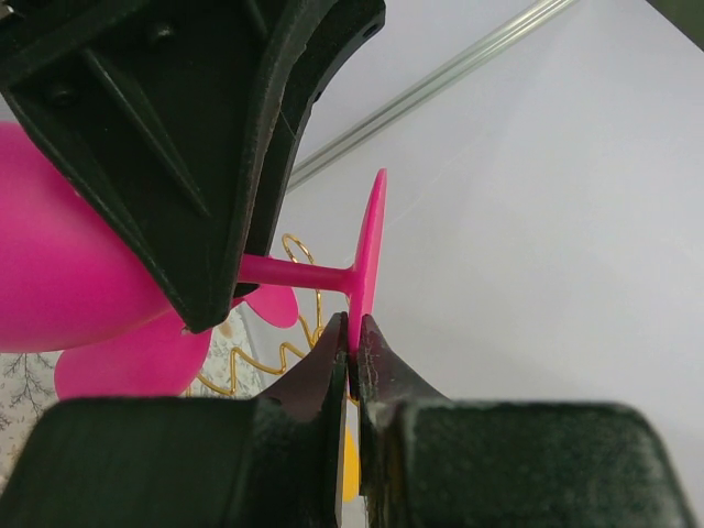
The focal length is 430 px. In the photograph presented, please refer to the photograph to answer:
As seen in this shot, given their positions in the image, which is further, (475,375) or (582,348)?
(475,375)

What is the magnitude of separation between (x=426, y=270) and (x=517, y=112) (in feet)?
1.094

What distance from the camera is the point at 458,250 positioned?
753mm

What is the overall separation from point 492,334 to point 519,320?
4.8cm

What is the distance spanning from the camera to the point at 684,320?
59.0cm

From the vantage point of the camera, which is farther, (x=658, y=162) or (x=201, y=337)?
(x=658, y=162)

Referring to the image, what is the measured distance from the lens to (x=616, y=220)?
0.662 metres

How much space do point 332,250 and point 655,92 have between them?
2.007 ft

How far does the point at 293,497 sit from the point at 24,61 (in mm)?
109

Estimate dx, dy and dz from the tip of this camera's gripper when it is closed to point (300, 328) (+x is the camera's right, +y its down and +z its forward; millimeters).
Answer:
(-106, 97, 689)

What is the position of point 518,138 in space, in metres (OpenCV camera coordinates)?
(0.291, -0.234, 0.765)

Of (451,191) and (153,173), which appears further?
(451,191)

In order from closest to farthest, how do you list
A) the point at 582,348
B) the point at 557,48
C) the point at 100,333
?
the point at 100,333, the point at 582,348, the point at 557,48

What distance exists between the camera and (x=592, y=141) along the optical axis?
2.333 feet

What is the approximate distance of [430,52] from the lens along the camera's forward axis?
2.660ft

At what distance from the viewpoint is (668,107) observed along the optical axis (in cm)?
67.8

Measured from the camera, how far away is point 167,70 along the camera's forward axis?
10.5cm

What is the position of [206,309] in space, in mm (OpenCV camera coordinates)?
(-43, 12, 124)

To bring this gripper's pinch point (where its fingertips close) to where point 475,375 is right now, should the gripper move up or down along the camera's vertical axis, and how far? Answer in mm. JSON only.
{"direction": "down", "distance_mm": 151}

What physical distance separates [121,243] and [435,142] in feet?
2.557

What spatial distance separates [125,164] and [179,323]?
214 millimetres

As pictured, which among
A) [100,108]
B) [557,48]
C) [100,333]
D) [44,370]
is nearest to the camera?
[100,108]

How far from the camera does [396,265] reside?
0.793 m

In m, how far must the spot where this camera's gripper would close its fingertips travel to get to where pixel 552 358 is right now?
0.589

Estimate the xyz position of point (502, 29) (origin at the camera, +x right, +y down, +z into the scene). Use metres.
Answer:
(0.278, -0.455, 0.809)

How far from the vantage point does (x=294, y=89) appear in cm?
14.8

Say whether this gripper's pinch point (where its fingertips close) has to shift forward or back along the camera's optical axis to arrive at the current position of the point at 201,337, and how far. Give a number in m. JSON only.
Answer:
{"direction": "forward", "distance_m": 0.166}
